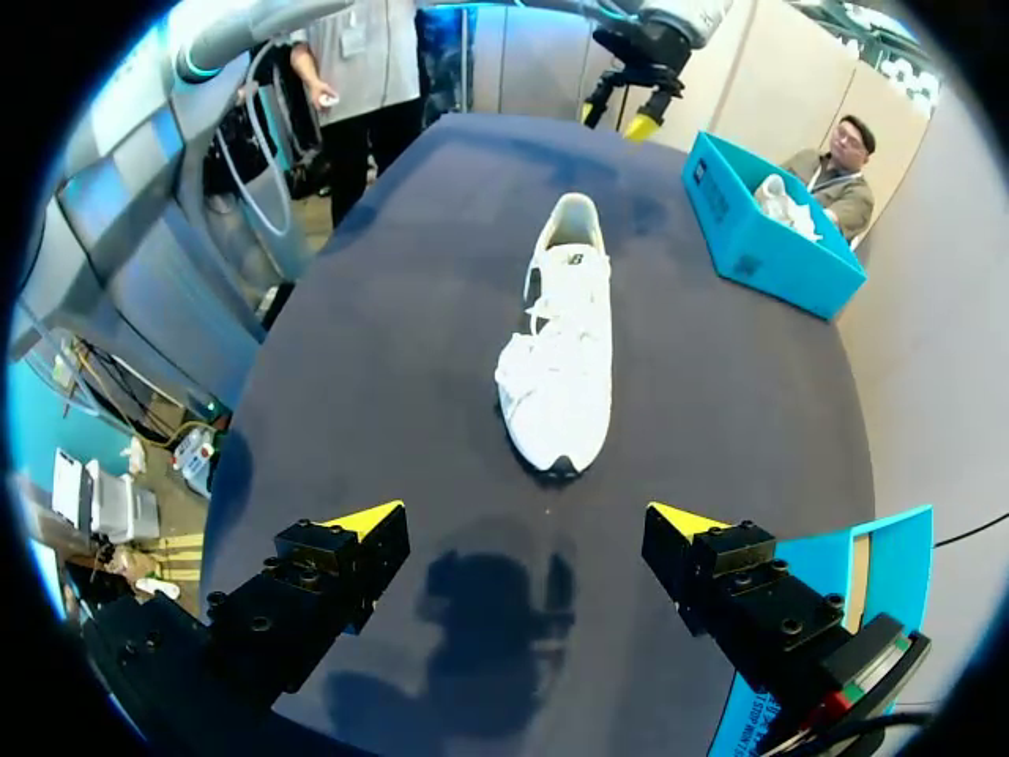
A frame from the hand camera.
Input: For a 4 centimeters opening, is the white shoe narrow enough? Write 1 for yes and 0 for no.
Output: 0
